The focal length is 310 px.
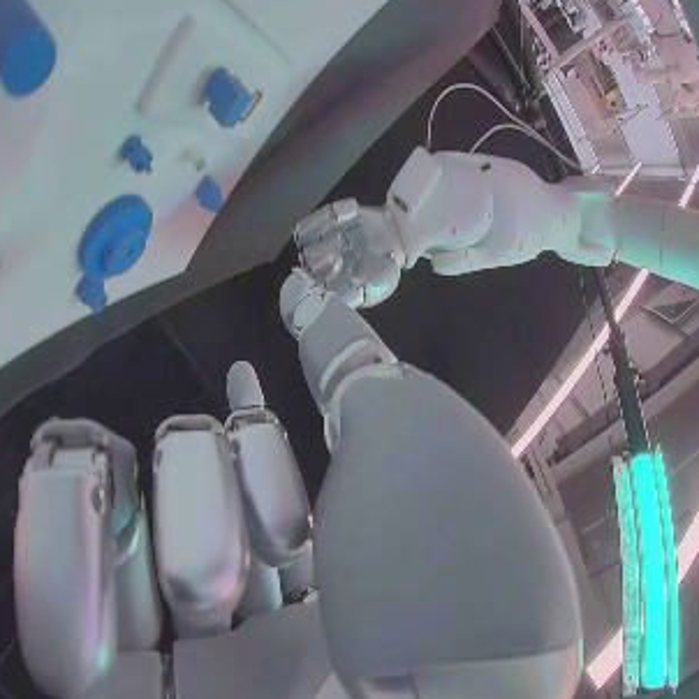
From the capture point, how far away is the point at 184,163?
0.217 meters

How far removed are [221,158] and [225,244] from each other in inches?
7.68

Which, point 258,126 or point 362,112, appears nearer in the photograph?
point 258,126

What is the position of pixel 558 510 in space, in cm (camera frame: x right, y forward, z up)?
(175.3, 210.1, -99.0)

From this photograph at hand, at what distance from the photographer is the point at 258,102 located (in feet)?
0.747

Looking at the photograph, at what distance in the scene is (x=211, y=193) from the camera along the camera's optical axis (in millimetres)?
262

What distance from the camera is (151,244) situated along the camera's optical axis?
26.1cm

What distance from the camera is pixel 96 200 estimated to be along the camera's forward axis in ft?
0.515

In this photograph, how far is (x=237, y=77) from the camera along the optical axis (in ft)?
0.594

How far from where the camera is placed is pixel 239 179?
1.062 ft

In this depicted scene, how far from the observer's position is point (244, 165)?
1.006 ft

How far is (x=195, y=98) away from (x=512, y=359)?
4.400 feet

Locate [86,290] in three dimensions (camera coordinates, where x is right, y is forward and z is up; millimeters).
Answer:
(-202, 192, 46)

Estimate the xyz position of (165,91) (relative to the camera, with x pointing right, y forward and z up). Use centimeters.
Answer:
(-10.0, 14.0, 12.2)

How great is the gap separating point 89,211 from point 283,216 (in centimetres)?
45.4

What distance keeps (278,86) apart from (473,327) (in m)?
1.084

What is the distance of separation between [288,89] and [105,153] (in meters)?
0.169

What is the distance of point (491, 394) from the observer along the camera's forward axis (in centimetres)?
125.6

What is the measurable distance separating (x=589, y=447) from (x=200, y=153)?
11.576 ft

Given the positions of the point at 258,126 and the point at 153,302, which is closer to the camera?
the point at 258,126
